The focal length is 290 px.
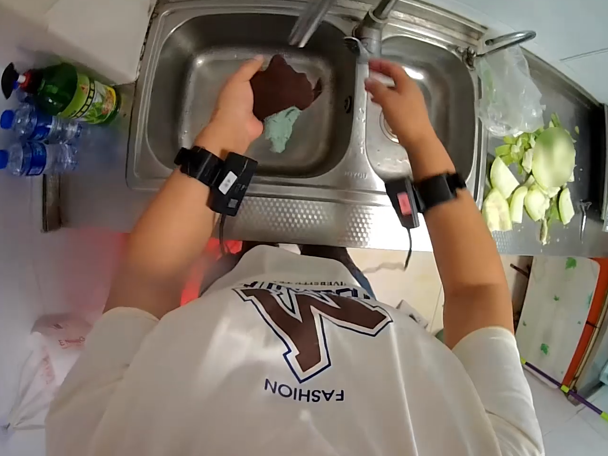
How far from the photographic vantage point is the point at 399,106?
1.063ft

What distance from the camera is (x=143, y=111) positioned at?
1.533ft

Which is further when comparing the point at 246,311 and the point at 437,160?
the point at 437,160

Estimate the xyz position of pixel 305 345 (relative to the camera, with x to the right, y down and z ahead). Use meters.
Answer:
(0.001, 0.104, 0.243)

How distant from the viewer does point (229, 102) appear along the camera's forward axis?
0.324 meters

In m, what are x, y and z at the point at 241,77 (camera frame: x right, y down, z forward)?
(-0.079, -0.189, 0.324)

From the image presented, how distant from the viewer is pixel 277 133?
0.367m

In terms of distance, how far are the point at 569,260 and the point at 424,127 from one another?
4.223ft

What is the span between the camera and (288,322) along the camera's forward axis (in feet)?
0.853

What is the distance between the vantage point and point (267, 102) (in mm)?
341

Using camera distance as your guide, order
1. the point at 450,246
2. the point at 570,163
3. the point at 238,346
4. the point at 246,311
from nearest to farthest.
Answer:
the point at 238,346
the point at 246,311
the point at 450,246
the point at 570,163

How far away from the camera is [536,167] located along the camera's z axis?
0.538 metres

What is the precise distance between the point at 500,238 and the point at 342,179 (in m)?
0.419

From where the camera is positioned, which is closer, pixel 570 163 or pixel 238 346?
pixel 238 346

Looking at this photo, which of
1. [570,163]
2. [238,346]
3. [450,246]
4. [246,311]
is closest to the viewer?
[238,346]

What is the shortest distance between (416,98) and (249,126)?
0.212 metres

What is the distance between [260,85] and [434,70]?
48.7 cm

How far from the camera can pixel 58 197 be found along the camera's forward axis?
0.449 metres

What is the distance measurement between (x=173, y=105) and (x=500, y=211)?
0.774 meters

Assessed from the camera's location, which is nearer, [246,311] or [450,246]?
[246,311]

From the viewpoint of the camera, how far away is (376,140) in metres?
0.676

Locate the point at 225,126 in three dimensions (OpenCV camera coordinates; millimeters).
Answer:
(-95, -122, 325)

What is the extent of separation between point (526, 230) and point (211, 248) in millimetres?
940
